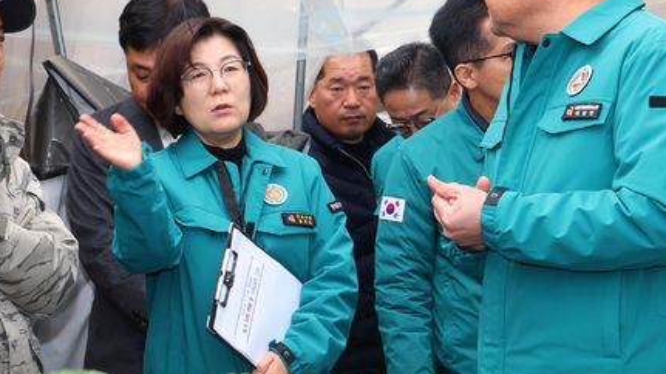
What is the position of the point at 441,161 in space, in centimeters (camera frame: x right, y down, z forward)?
(30, -7, 363)

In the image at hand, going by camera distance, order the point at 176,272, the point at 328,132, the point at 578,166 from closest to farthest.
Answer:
the point at 578,166 → the point at 176,272 → the point at 328,132

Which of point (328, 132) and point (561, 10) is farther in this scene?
point (328, 132)

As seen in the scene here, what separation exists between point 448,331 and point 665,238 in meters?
1.28

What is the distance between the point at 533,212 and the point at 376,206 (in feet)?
6.73

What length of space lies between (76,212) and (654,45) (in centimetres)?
195

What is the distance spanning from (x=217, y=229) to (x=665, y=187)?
126cm

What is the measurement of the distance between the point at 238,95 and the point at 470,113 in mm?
752

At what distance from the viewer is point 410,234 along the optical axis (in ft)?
11.7

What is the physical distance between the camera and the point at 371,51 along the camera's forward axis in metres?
4.57

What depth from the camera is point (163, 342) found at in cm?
323

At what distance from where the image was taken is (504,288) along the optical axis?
2.54m

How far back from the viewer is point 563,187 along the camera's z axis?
8.02ft

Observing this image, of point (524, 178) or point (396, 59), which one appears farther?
point (396, 59)

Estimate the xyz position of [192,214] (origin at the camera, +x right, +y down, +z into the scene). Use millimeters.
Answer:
(-349, 67, 3211)

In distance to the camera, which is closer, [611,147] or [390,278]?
[611,147]

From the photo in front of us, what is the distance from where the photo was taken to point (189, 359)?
3.19 meters

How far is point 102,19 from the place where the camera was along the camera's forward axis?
185 inches

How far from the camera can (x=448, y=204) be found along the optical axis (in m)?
2.53

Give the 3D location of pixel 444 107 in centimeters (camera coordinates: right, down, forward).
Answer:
(41, -30, 484)

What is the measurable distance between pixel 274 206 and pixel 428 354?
60 centimetres

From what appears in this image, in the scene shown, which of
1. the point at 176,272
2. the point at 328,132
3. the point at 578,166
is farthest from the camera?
the point at 328,132

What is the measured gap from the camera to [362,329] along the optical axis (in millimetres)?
4105
